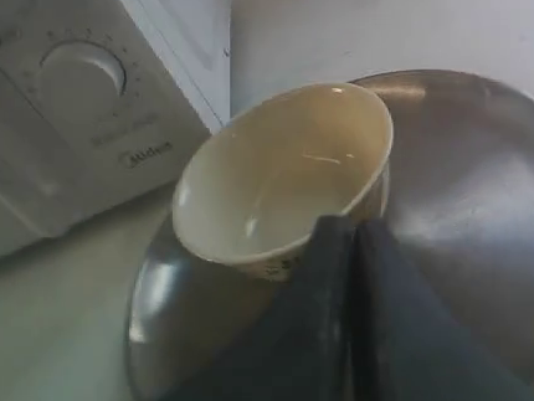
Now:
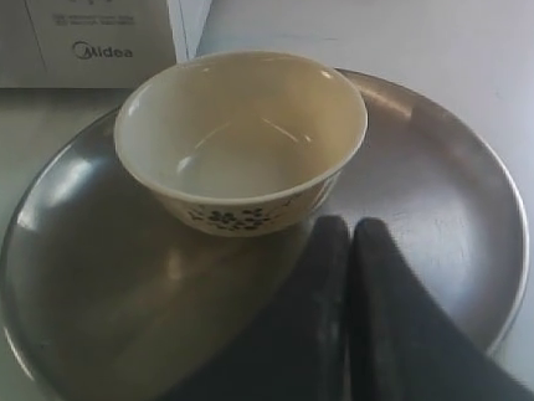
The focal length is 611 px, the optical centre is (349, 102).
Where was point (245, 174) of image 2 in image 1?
[308, 212]
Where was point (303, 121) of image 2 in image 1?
[341, 141]
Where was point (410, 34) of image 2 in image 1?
[419, 15]
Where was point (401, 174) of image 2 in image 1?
[452, 152]
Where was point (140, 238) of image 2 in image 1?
[235, 309]
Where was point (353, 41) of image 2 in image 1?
[369, 46]
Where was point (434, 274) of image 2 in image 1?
[514, 237]
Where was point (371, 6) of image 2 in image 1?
[376, 6]
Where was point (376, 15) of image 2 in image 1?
[383, 12]
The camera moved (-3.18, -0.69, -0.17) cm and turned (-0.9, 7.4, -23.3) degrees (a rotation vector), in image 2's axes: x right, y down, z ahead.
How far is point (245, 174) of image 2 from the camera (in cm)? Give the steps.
In image 1: (308, 212)
Lens distortion: small
With the camera's turn undone = (308, 212) rotated by (0.9, -7.4, 23.3) degrees = (191, 163)
Shift in x = 191 - 245 = -54 px
Pixels from centre = 191 - 349 = -158 px
Depth = (focal length * move right - pixels from centre * move ahead) / shift = (611 * (-3.18) - (-158) * (-0.17)) / (-54) = (-1942.98 - 26.86) / (-54) = -1969.84 / (-54) = 36.5 cm
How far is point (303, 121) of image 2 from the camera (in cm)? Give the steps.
In image 1: (341, 141)
Lens distortion: small
With the camera's turn undone = (341, 141) rotated by (0.9, -7.4, 23.3) degrees = (251, 110)
Shift in x = 251 - 303 = -52 px
Pixels from centre = 251 - 349 = -98 px
Depth = (focal length * move right - pixels from centre * move ahead) / shift = (611 * (-3.18) - (-98) * (-0.17)) / (-52) = (-1942.98 - 16.66) / (-52) = -1959.64 / (-52) = 37.7 cm
